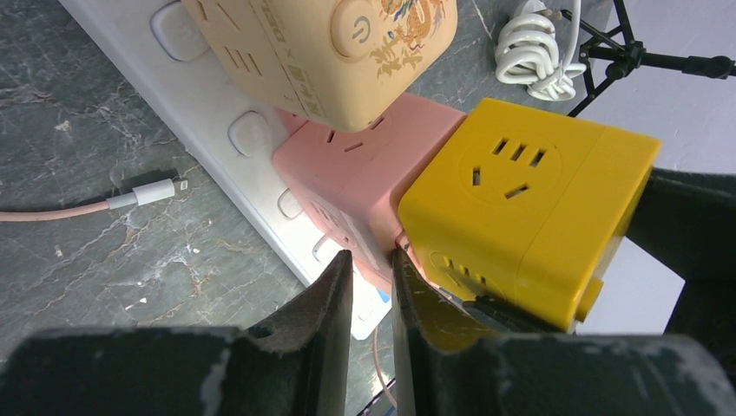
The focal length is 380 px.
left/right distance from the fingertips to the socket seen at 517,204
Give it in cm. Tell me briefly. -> I'd say 4.5 cm right.
